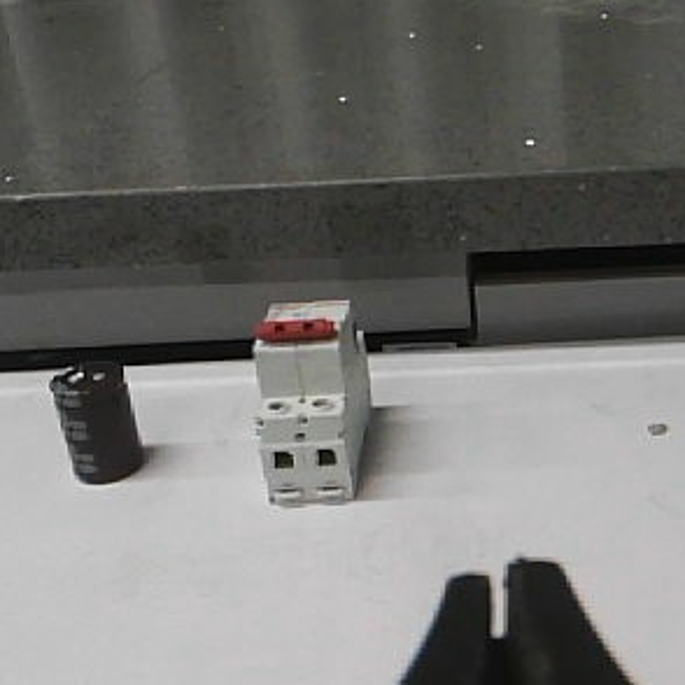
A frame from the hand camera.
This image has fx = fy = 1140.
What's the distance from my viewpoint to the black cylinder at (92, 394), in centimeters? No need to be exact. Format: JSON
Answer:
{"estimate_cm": 48}
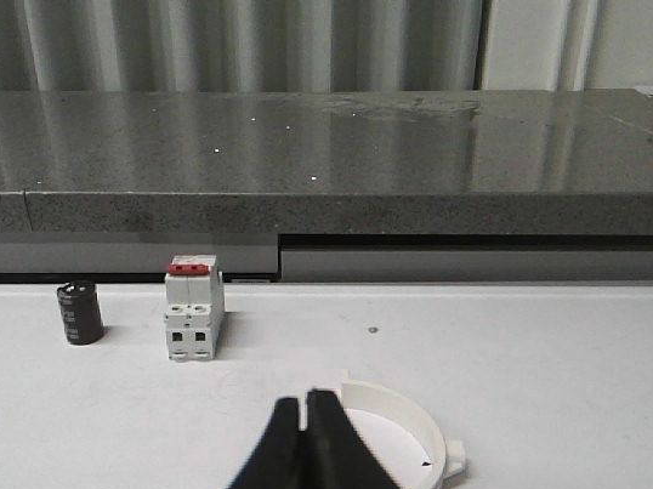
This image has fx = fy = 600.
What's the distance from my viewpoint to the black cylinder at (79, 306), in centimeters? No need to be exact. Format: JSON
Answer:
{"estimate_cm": 48}
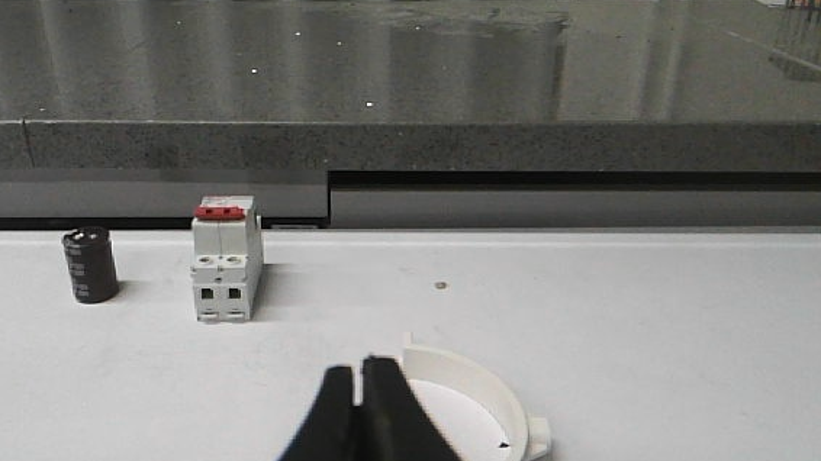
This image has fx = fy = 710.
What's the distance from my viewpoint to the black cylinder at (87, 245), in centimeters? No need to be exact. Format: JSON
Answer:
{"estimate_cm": 48}
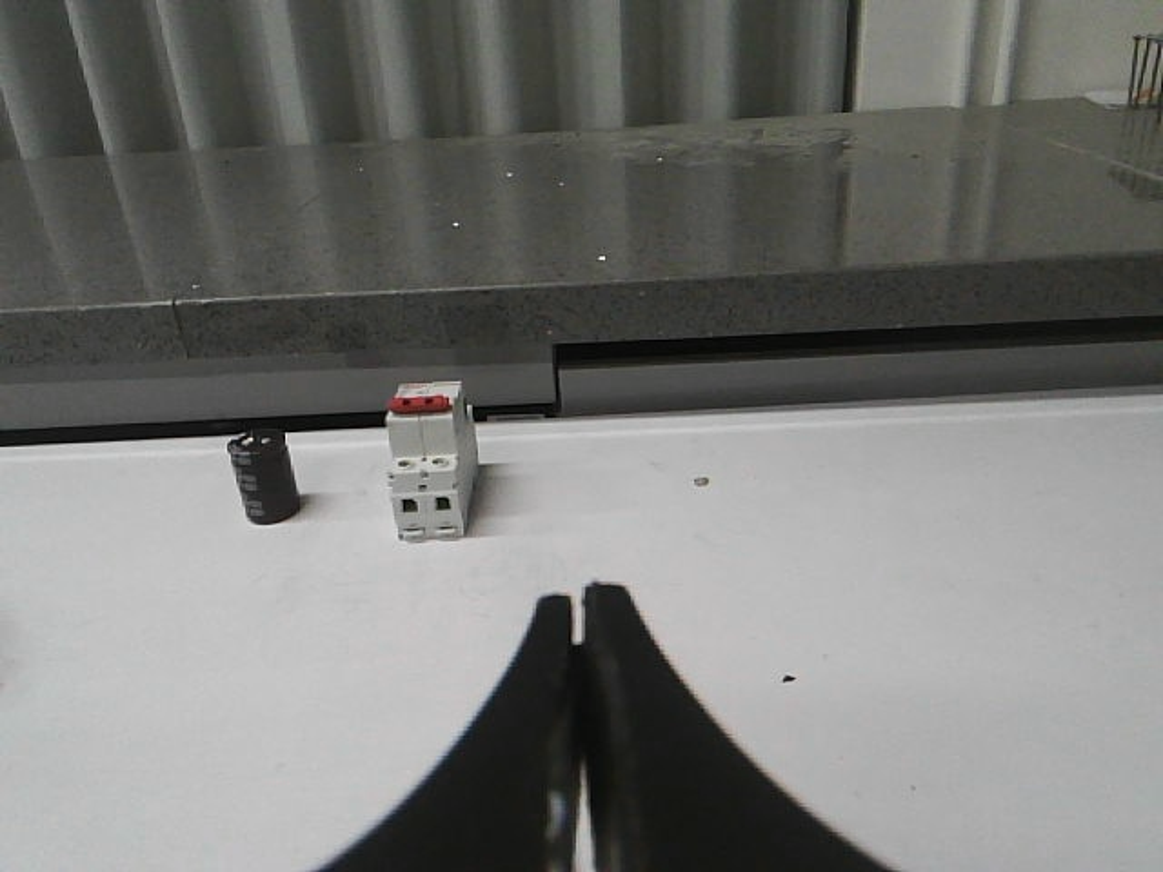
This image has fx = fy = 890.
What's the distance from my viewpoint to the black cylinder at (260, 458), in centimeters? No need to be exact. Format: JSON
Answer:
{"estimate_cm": 48}
